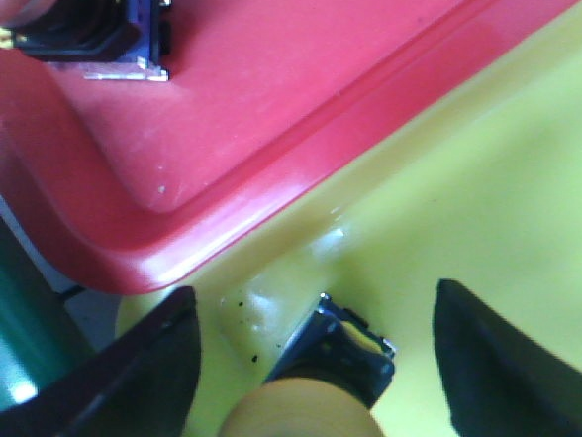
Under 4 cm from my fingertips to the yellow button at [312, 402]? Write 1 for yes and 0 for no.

1

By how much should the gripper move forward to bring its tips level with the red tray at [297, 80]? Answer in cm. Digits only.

7.6

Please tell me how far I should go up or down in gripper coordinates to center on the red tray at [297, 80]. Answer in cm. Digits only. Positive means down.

-4.6

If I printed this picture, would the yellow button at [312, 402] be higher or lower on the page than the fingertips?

lower

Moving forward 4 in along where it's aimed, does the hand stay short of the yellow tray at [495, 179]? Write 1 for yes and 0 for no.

0

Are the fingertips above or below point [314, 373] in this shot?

above

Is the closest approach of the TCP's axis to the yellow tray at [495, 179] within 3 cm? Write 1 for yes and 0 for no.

0

